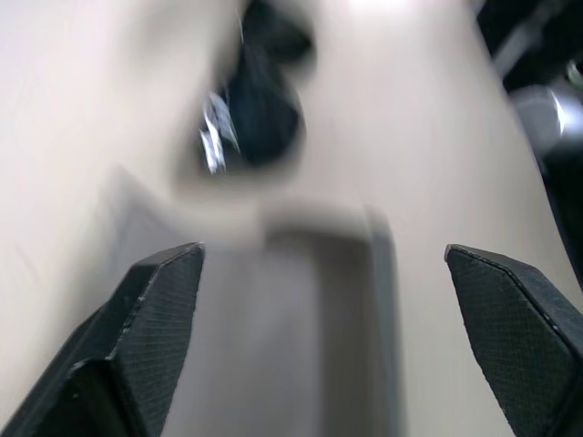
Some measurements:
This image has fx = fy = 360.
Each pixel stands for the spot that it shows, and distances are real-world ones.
- spatial distance pixel (260, 287) to pixel (509, 268): 9.7 centimetres.
- excess range of pixel (204, 85) relative to pixel (509, 268): 13.1 centimetres.
- dist pixel (322, 157) to pixel (263, 319): 9.3 centimetres.
- shallower of pixel (287, 126) and pixel (458, 275): Pixel (458, 275).
- pixel (260, 287) z-depth: 15.0 centimetres.
- depth reading for pixel (263, 319): 14.3 centimetres.
